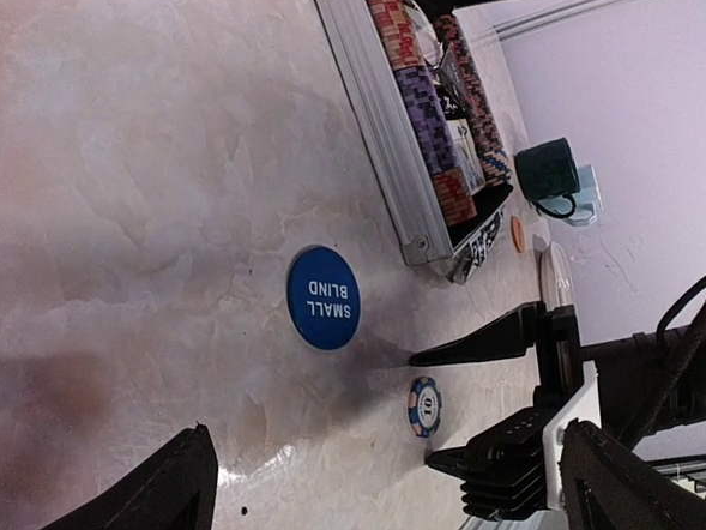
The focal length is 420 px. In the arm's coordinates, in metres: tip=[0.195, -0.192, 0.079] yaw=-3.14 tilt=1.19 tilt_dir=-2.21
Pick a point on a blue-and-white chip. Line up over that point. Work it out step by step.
Blue-and-white chip: pixel (423, 404)
Where the gripper would land: (211, 433)
Error right in the picture ≈ 0.154 m
Error up in the picture ≈ 0.013 m
Picture right, in the arm's axes = (cos(yaw), sin(yaw)) = (cos(-3.14), sin(-3.14)) = (-1.000, -0.002)
Picture up, in the arm's axes = (-sin(yaw), cos(yaw)) = (0.002, -1.000)
Move = error right × picture right + error up × picture up = 0.154 × (-1.000, -0.002) + 0.013 × (0.002, -1.000) = (-0.154, -0.013) m
Goal = tip + move = (0.195, -0.192) + (-0.154, -0.013) = (0.041, -0.205) m
Length of the move = √((-0.154)² + (-0.013)²) = 0.155 m
Lined up already (within 0.02 m)? 0.155 ≥ 0.02, so no
